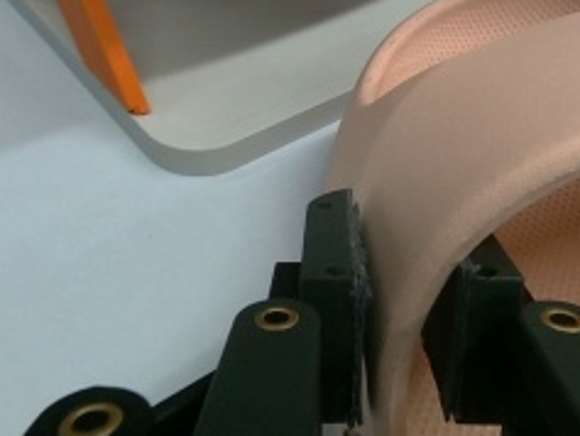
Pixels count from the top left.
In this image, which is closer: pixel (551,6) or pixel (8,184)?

pixel (551,6)

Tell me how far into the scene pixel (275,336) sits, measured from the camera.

roughly 0.068 meters

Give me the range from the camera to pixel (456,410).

roughly 0.076 meters

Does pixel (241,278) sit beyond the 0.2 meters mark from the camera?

no

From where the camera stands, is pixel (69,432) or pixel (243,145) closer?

pixel (69,432)

